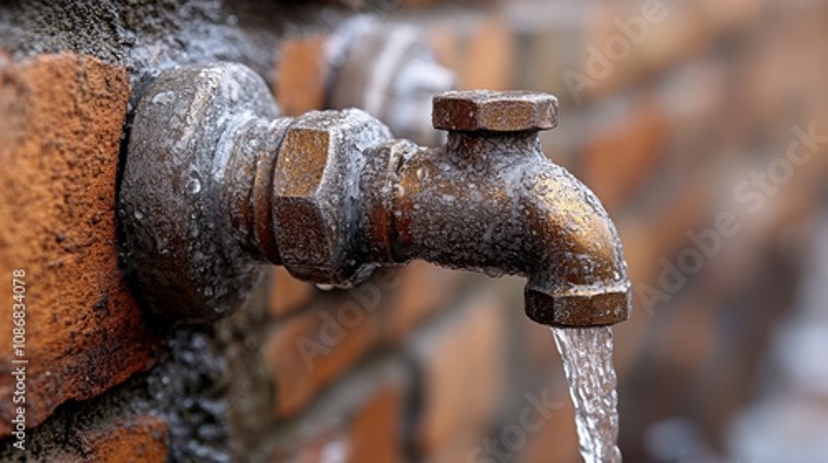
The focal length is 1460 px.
the faucet handle at (494,111) overall length (centimetres): 2.7
the hexagonal nut at (320,189) long side (centimetres): 3.8
the metal pipe at (353,197) z-depth (centimetres): 33.1
